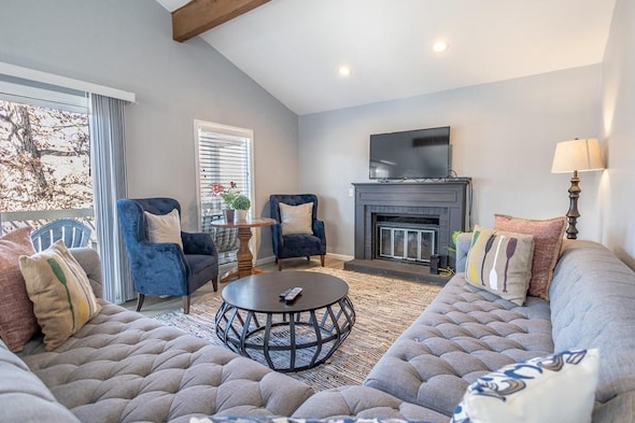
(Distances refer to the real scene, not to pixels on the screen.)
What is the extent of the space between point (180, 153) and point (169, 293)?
1685 millimetres

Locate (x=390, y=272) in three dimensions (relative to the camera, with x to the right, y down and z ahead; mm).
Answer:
(935, 787, 3975)

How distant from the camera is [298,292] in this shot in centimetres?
202

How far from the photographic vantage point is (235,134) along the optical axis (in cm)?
436

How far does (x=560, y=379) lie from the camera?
0.54 meters

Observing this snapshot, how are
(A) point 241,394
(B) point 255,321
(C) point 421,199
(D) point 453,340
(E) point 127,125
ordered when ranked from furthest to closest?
(C) point 421,199 → (E) point 127,125 → (B) point 255,321 → (D) point 453,340 → (A) point 241,394

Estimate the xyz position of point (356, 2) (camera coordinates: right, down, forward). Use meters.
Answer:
(0.39, -2.05, 3.08)

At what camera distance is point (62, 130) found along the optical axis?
291 cm

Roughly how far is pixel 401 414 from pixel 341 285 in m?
1.29

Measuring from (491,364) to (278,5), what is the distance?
3.63 m

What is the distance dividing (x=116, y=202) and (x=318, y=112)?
3216 mm

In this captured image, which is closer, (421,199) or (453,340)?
(453,340)

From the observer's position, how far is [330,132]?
5.03m

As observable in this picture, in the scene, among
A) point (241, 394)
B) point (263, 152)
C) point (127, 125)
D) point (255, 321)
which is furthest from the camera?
point (263, 152)

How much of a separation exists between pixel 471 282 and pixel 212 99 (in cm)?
364

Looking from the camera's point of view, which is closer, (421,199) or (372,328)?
(372,328)

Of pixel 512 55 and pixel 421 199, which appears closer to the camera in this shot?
pixel 512 55

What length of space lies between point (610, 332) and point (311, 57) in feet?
12.9

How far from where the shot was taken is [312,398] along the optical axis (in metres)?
1.03

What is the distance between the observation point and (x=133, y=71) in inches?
129

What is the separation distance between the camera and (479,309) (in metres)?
1.74

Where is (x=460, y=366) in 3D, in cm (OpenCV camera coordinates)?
(54, 59, 117)

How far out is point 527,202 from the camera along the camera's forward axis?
3537mm
